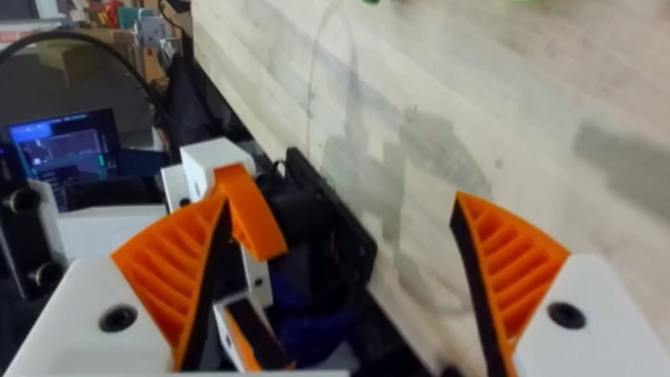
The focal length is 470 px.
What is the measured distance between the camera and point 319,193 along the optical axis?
551 mm

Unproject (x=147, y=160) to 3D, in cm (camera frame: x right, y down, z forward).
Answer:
(-74.4, -11.0, 187.2)

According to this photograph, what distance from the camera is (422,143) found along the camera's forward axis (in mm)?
391

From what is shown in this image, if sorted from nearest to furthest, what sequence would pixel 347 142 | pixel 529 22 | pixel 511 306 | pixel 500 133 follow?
pixel 511 306 → pixel 529 22 → pixel 500 133 → pixel 347 142

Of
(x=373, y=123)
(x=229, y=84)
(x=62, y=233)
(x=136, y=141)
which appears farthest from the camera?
(x=136, y=141)

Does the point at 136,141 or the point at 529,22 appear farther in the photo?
the point at 136,141

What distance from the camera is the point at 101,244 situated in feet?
1.27

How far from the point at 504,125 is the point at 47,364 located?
0.940 ft

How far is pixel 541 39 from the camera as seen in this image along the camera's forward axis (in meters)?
0.28

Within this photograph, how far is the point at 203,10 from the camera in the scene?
81.8 cm

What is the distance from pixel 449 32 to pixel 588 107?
116 millimetres

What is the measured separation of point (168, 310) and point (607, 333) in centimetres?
14.4

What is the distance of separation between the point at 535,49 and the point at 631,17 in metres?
0.06

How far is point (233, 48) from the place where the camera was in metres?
0.73

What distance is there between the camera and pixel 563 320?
0.555 feet

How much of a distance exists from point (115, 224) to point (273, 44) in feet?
1.05

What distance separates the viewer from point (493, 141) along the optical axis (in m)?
0.33

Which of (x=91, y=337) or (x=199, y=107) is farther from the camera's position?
(x=199, y=107)

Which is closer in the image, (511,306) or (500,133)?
(511,306)

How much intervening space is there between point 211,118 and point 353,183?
50.6cm

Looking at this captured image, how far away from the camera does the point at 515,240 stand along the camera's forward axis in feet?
0.64

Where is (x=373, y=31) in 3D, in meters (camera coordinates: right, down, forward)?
(0.034, -0.137, 0.415)

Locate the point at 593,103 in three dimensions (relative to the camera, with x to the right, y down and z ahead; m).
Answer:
(0.141, -0.046, 0.260)
